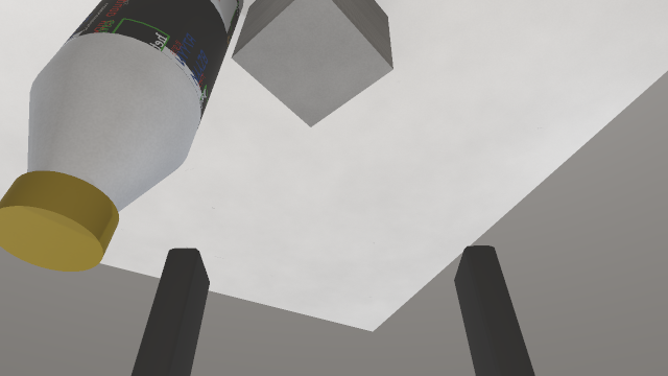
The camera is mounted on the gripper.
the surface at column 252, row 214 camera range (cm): 37.8
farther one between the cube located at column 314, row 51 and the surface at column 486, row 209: surface at column 486, row 209
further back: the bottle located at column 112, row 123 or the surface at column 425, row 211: surface at column 425, row 211
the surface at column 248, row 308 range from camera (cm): 196.7
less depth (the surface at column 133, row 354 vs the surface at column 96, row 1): surface at column 96, row 1
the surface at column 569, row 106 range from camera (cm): 29.2
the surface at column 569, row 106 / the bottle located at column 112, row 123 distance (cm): 26.5
